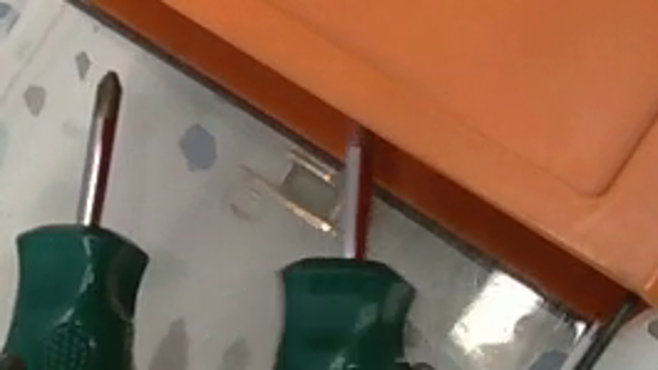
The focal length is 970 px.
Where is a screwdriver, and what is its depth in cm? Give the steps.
Pixel: (73, 326)
Endpoints: (15, 294), (134, 298)
Span in the image = √((134 − 15)² + (298 − 294)²) = 119 px
Real span ≈ 2.5 cm
Distance from the camera = focal length × real span / span in the image = 970 × 2.5 / 119 = 20.4 cm
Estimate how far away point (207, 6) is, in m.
0.156
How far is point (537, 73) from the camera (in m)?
0.141
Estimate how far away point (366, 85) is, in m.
0.147
